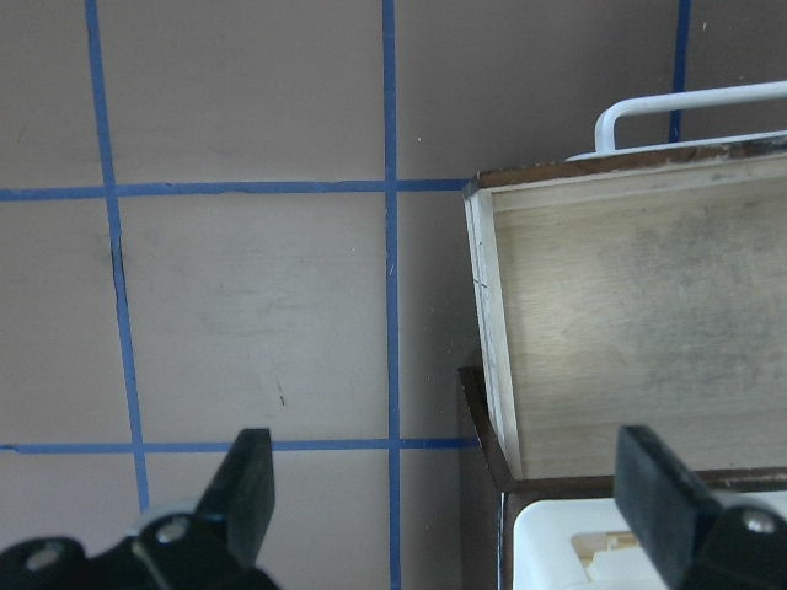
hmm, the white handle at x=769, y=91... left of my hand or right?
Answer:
right
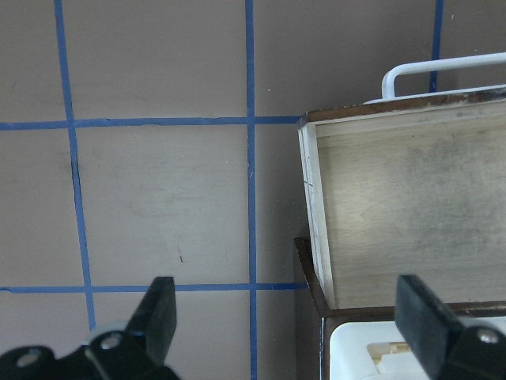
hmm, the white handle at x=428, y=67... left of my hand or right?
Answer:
right
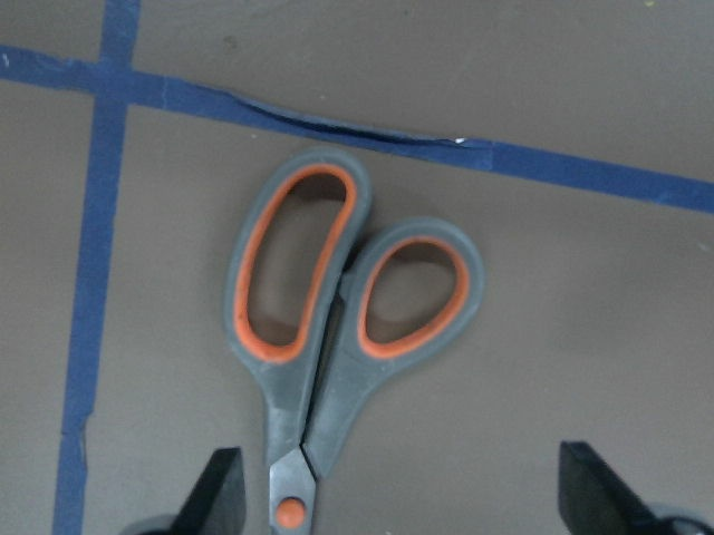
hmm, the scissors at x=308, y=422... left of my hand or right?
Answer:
left
